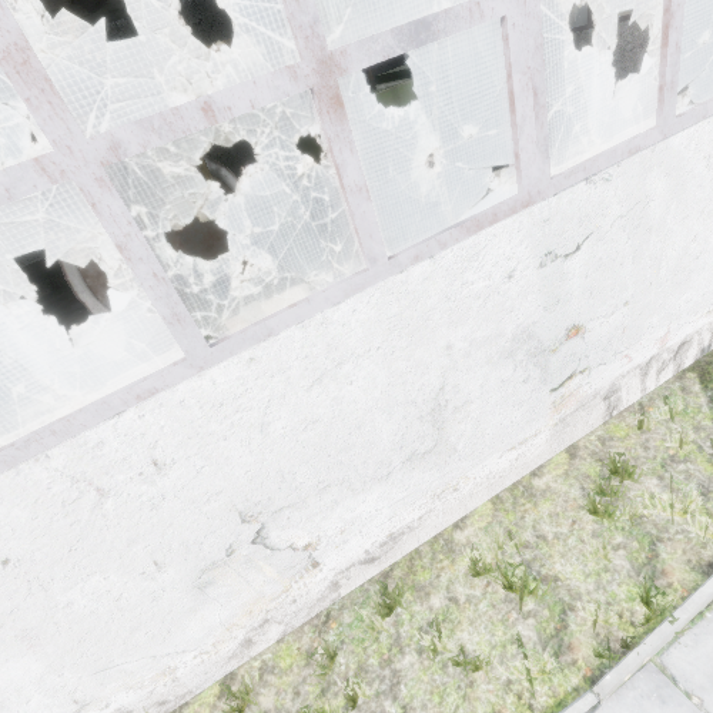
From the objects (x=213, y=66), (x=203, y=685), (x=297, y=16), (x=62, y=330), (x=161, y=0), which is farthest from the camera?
(x=213, y=66)

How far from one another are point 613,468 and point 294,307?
3.49m

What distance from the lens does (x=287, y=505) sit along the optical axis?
350 centimetres

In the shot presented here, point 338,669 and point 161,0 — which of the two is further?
point 161,0

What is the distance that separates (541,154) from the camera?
329 cm

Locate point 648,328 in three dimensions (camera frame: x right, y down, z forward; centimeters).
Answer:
(299, -27, 460)

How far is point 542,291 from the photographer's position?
3.77 metres

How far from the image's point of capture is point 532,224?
3.45m

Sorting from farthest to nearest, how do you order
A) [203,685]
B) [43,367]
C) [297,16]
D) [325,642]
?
[43,367] > [203,685] > [325,642] > [297,16]

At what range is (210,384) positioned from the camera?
9.41 ft

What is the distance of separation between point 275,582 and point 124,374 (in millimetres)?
7411

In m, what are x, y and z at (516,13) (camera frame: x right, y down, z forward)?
(0.97, -2.05, 2.84)

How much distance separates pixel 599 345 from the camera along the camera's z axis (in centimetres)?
437

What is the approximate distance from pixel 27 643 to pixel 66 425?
5.45 feet

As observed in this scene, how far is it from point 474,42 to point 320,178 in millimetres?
13309

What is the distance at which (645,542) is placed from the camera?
3750 mm

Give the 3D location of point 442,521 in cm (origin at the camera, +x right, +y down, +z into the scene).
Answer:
(86, 164, 440)

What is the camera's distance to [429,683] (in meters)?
3.39

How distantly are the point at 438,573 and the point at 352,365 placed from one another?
2259 millimetres

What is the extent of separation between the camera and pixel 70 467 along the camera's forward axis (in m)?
2.70

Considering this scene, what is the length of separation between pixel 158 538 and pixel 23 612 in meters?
0.90

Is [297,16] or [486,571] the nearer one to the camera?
[297,16]

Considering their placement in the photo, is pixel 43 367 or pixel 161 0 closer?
pixel 43 367
